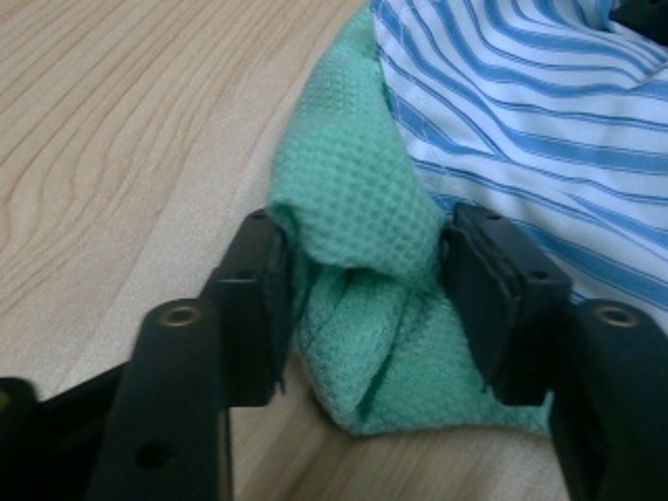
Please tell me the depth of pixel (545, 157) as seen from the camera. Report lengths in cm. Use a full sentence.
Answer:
Measured from the camera, pixel (545, 157) is 10.7 cm away.
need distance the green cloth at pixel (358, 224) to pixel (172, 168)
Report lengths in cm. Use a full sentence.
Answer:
Going straight from the green cloth at pixel (358, 224) to pixel (172, 168) covers 6.1 cm.
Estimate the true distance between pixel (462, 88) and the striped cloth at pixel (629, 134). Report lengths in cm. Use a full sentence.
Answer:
Between pixel (462, 88) and the striped cloth at pixel (629, 134), the distance is 4.1 cm.
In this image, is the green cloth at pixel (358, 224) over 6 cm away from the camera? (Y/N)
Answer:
Y
